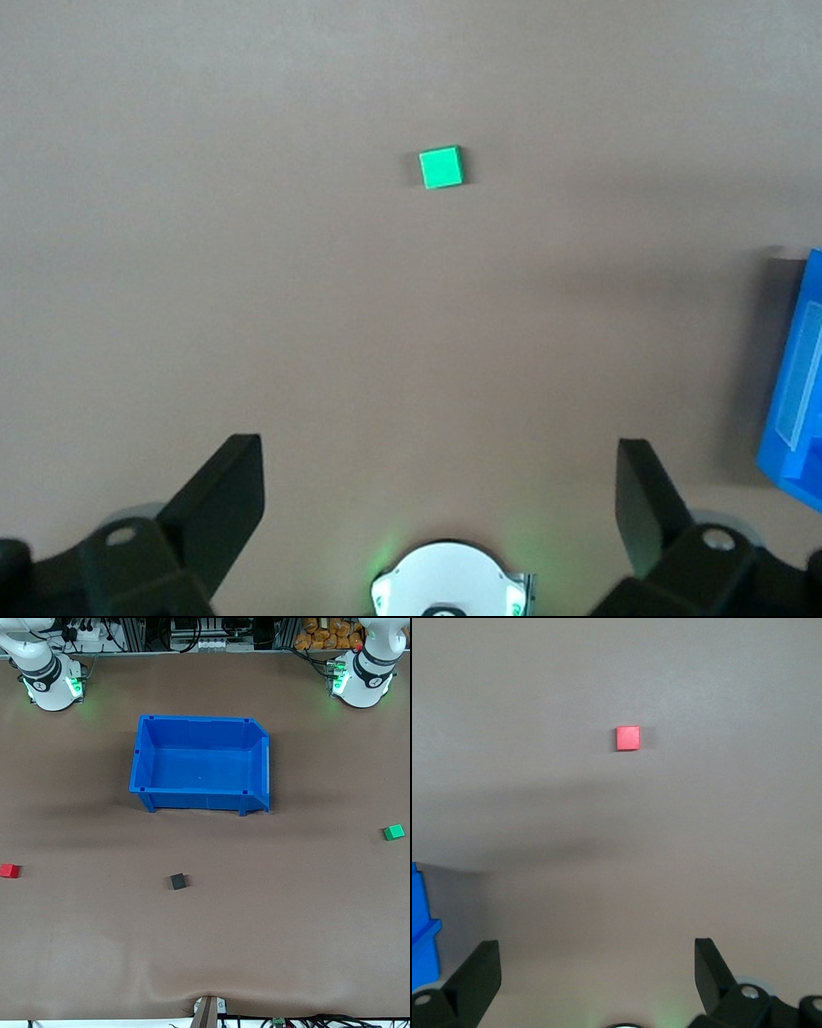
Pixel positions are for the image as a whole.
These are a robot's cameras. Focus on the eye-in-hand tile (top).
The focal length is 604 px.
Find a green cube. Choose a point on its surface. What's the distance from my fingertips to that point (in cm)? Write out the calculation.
Where the fingertips would meet: at (440, 477), depth ≈ 16.4 cm
Green cube: at (442, 166), depth ≈ 58.3 cm
Forward = object depth - fingertip depth = 58.3 - 16.4 = 41.9 cm
Right of the fingertips ≈ -2.5 cm
Down from the fingertips ≈ -14.1 cm
Total distance = √(forward² + right² + down²) = √(41.9² + (-2.5)² + (-14.1)²) = 44.3 cm
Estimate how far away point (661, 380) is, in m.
0.67
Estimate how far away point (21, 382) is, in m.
0.70
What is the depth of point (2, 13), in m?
0.60
